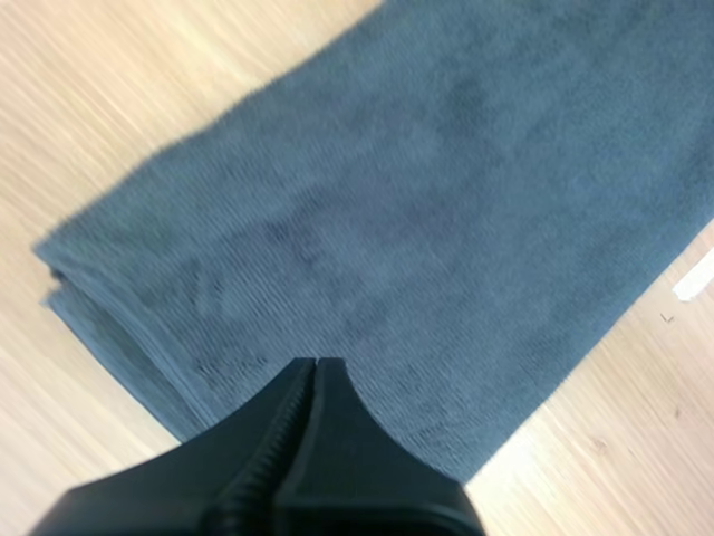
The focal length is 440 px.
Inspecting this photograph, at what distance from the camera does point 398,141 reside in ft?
0.67

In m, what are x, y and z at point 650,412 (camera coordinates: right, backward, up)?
(0.150, -0.225, -0.076)

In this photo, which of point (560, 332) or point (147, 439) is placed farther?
point (560, 332)

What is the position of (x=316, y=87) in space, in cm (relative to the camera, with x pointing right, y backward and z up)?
(-2.2, -19.8, 8.2)

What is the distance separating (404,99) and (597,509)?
0.23 m

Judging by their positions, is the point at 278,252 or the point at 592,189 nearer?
the point at 278,252

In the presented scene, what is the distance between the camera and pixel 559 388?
21.5 cm

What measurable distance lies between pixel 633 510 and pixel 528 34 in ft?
0.82

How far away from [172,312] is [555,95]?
0.21 metres

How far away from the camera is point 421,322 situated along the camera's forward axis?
20.2cm

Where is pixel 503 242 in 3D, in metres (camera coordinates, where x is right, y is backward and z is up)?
(0.068, -0.213, 0.012)

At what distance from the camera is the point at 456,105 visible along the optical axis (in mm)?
212

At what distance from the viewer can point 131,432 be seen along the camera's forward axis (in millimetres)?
175

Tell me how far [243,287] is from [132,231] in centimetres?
5.1

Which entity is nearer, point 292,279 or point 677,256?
point 292,279

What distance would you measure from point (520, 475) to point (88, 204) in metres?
0.23

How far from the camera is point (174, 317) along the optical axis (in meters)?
0.18

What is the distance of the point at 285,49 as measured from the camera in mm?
196

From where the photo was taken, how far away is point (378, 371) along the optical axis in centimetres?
19.7

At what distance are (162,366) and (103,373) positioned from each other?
0.90 inches

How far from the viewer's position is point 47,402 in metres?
0.17
